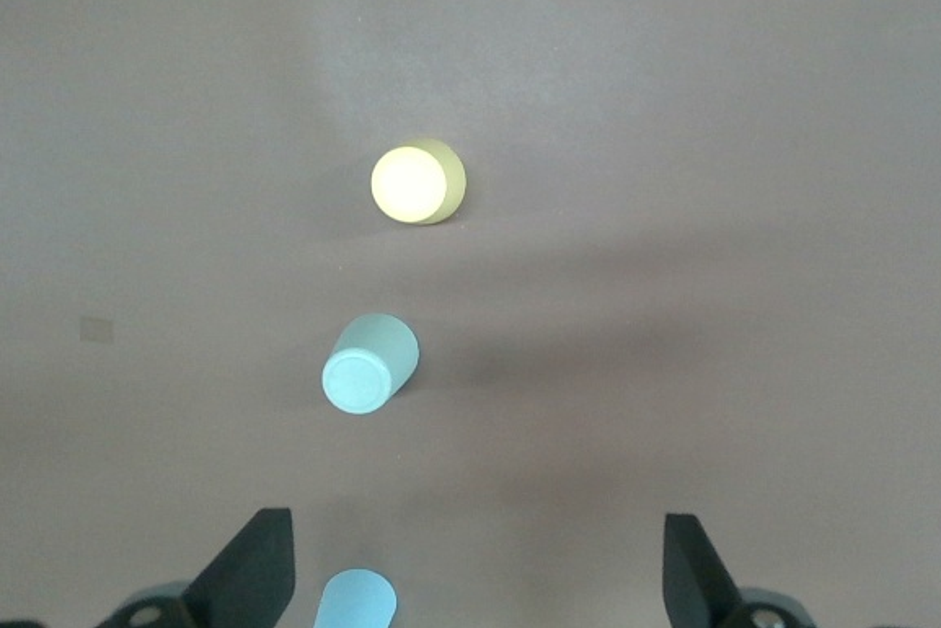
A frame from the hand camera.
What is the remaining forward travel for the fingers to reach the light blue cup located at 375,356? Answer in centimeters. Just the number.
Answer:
33.9
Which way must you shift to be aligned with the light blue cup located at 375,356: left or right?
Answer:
left
